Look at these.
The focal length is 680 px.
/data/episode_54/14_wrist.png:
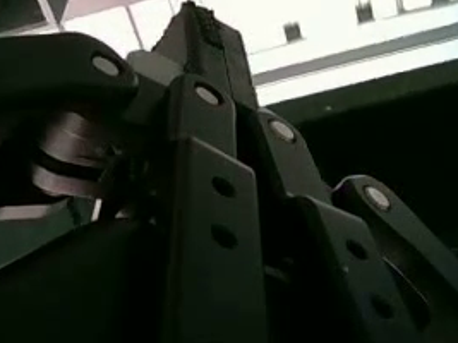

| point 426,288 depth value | 114 millimeters |
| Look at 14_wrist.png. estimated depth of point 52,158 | 112 millimeters |
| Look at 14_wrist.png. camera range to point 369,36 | 380 millimeters |
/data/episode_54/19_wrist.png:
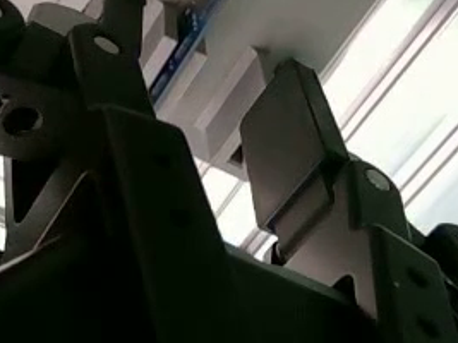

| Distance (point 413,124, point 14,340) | 215 millimeters |
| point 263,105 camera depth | 165 millimeters |
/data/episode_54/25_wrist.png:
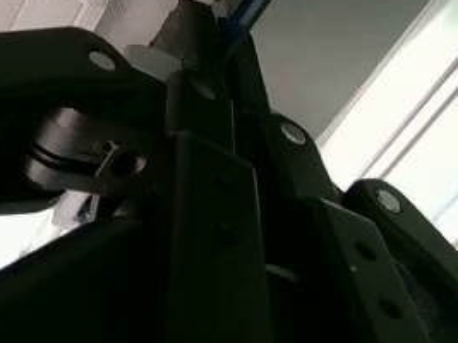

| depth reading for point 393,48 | 185 millimeters |
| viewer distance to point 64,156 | 110 millimeters |
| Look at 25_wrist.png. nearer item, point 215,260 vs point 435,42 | point 215,260 |
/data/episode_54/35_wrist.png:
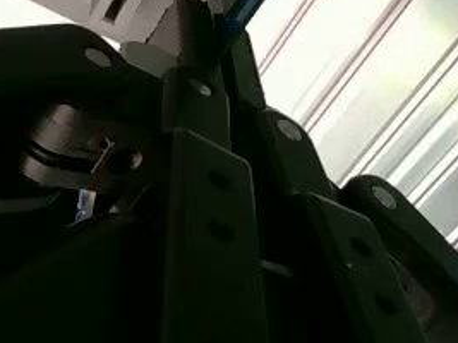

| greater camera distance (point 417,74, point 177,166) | point 417,74 |
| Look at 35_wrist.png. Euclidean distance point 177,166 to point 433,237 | 54 millimeters |
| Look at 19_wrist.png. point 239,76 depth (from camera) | 231 millimeters |
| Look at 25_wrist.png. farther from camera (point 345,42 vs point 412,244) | point 345,42 |
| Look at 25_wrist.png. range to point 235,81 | 142 millimeters |
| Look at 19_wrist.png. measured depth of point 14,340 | 68 millimeters |
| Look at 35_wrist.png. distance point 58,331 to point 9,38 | 55 millimeters |
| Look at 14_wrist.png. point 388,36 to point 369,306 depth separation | 291 millimeters |
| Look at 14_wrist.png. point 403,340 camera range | 88 millimeters |
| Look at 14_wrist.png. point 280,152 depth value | 125 millimeters |
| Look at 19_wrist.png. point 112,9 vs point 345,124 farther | point 345,124 |
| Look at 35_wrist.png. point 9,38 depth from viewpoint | 107 millimeters |
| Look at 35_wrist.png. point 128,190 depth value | 106 millimeters |
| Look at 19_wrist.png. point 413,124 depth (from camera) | 260 millimeters |
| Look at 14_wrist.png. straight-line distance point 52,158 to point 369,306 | 55 millimeters |
